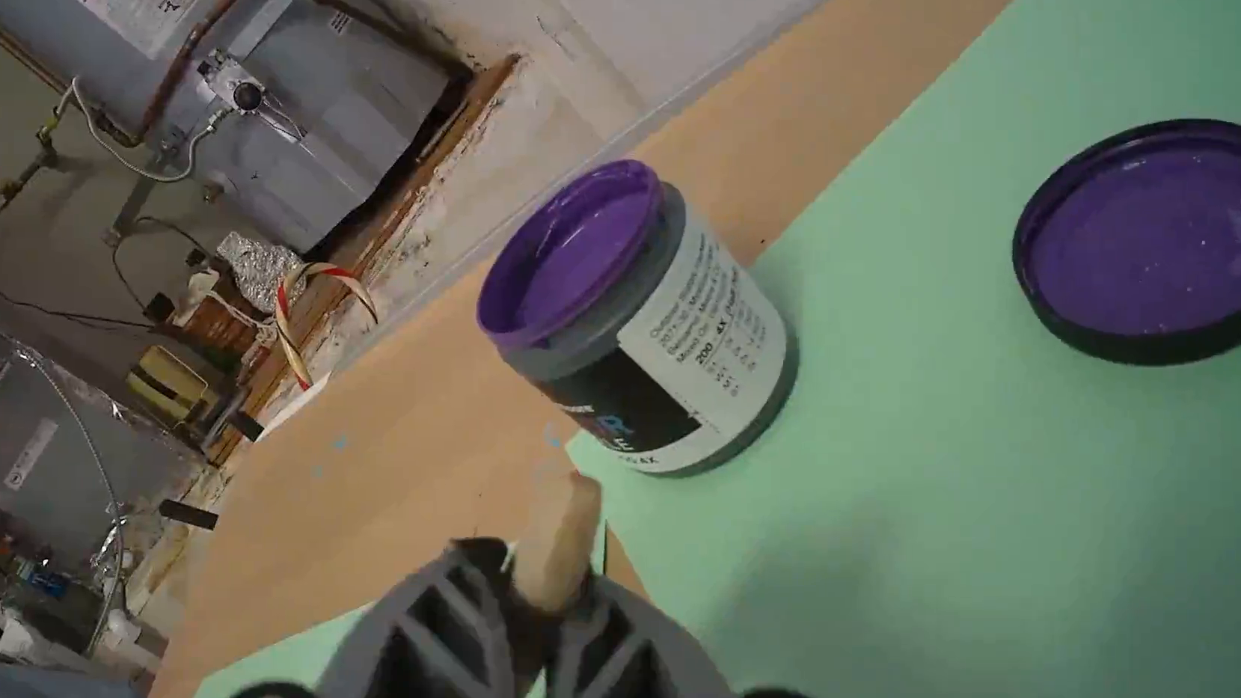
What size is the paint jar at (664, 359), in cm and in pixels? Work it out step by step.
Real span ≈ 10.2 cm
Edge pixels: (536, 211), (741, 448)
Span in the image = √((741 - 536)² + (448 - 211)²) = 313 px
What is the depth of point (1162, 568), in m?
0.12
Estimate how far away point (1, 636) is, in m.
1.25
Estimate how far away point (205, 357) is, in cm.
167.9
